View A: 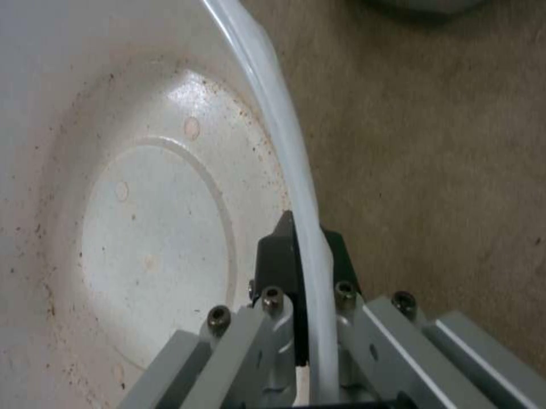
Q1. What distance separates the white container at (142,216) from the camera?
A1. 18 centimeters

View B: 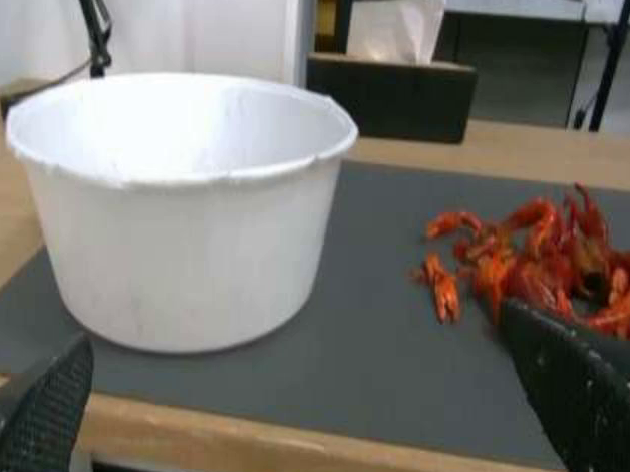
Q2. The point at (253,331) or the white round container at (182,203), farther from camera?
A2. the point at (253,331)

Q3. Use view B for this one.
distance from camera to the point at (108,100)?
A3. 42 centimeters

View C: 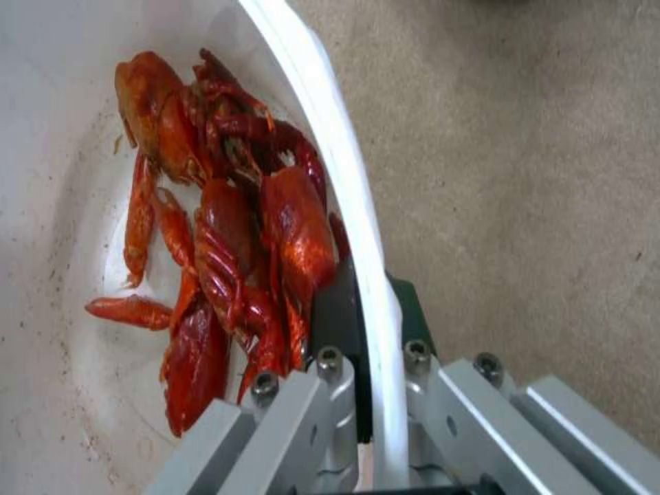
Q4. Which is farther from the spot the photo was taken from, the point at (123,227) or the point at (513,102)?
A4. the point at (513,102)

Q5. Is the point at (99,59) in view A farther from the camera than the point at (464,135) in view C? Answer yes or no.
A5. no

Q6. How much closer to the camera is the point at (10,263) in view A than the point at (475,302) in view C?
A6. 55 centimeters

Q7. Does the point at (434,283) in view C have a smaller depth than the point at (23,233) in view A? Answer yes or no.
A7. no

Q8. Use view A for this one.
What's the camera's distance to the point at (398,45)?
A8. 66 centimeters

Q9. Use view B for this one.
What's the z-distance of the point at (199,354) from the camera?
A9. 29 centimeters

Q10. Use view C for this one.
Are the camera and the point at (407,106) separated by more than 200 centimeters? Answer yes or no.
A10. no

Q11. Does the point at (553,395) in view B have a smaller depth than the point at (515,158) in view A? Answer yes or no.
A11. yes

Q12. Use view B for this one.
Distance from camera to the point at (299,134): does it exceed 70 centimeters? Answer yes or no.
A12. no

